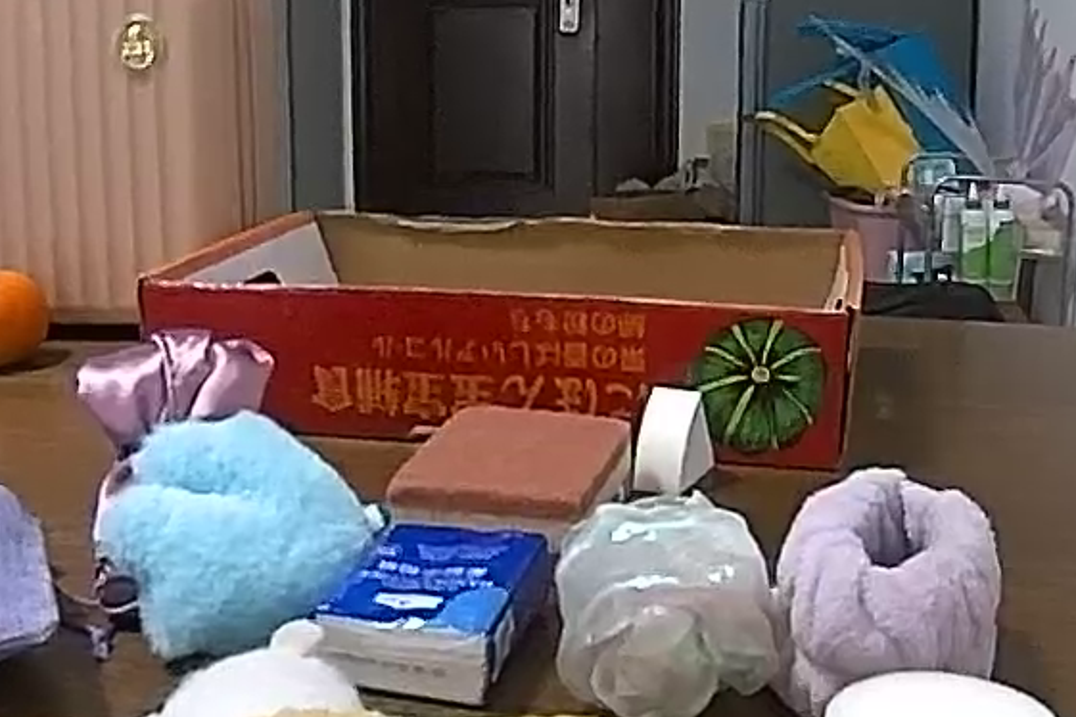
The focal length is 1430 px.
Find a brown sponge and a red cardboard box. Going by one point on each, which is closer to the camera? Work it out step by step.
Brown sponge: at (514, 468), depth ≈ 50.9 cm
Red cardboard box: at (505, 334), depth ≈ 61.2 cm
Compare the depths: 50.9 < 61.2
Closer: brown sponge
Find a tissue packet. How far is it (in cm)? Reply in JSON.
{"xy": [428, 602], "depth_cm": 40.9}
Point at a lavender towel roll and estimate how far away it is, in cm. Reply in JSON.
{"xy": [888, 593], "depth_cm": 36.2}
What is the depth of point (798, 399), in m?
0.594
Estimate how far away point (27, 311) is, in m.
0.771
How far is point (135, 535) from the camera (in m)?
0.422
